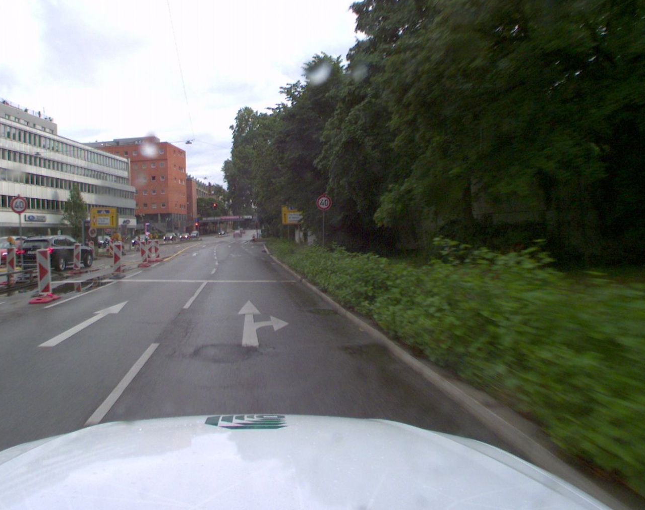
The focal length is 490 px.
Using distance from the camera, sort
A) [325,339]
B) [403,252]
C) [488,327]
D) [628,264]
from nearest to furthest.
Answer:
[488,327] → [325,339] → [628,264] → [403,252]

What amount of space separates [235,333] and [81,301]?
5917 millimetres

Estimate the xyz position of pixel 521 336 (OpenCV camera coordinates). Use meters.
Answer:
(1.64, 0.68, 4.60)

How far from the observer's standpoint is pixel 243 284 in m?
15.8

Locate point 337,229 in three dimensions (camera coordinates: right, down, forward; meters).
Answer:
(0.67, -1.48, 28.64)

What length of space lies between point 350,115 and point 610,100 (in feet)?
21.3

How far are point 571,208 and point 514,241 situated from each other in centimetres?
227

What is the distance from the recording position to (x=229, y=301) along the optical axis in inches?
439

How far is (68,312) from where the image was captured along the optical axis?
9.33 m

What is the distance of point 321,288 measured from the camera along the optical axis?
13.2 meters

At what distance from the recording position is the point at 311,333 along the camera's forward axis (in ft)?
25.5

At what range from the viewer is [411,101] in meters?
8.89

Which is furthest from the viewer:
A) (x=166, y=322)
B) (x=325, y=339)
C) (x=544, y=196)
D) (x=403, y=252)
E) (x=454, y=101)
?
(x=403, y=252)

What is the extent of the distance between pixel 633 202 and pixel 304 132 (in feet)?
53.8

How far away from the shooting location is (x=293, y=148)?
84.9ft

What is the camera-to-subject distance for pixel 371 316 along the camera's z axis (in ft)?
28.7

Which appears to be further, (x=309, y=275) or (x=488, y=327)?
(x=309, y=275)

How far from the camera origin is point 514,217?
17076 millimetres

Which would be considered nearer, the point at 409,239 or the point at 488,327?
the point at 488,327

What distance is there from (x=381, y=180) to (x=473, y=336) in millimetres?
12510

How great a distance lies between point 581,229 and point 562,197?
109cm

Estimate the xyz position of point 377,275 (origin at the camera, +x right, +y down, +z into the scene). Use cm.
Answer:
(93, 35, 931)

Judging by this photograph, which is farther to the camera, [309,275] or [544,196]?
[544,196]
